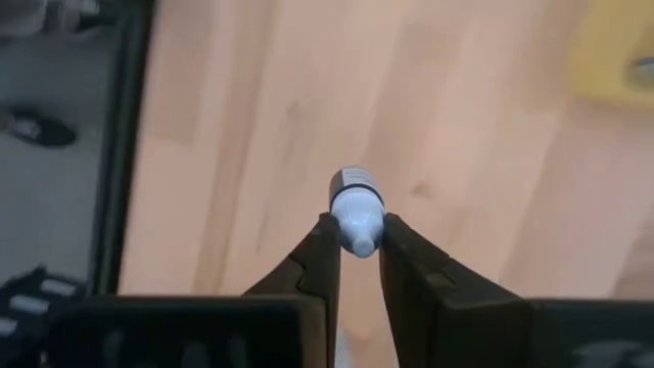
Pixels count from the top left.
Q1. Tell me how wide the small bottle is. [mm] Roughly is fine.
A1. 16 millimetres

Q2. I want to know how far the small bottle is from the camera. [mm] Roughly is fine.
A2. 99 millimetres

